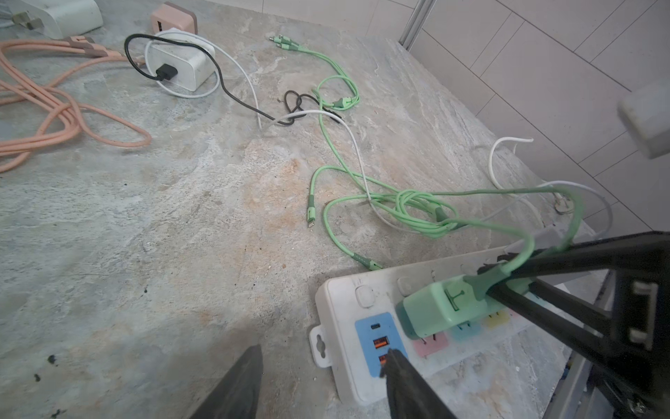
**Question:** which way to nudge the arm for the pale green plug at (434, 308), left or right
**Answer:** From what I can see, right.

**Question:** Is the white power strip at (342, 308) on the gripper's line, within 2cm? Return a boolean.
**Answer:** false

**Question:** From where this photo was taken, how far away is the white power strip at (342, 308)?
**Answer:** Depth: 17.1cm.

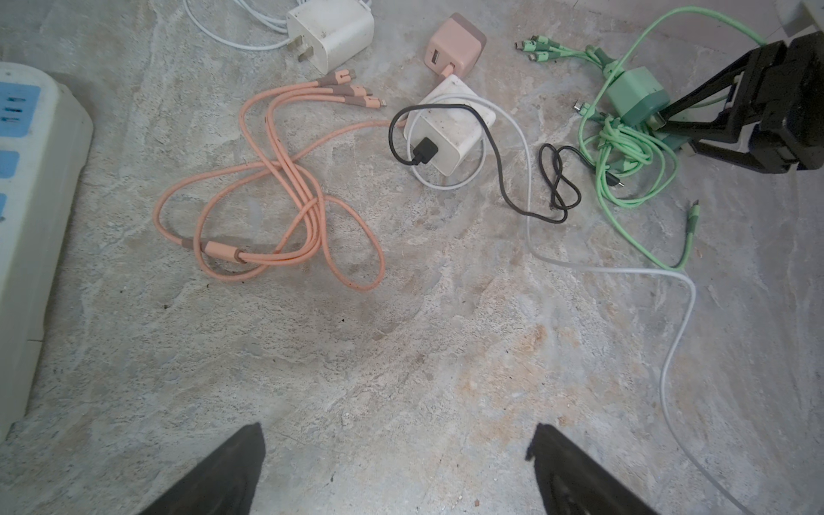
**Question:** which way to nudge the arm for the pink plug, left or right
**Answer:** From what I can see, right.

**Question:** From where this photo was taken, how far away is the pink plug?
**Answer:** Depth: 26.3cm.

